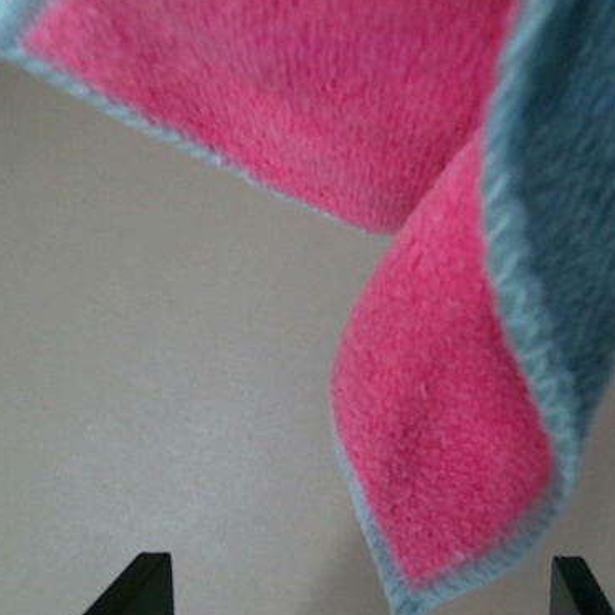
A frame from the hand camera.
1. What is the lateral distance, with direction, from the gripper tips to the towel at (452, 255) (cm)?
Around 1.8 centimetres to the right.
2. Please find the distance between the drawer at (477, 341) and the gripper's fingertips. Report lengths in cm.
The camera can't see the drawer from here.
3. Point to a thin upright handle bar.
There isn't a thin upright handle bar in this view.
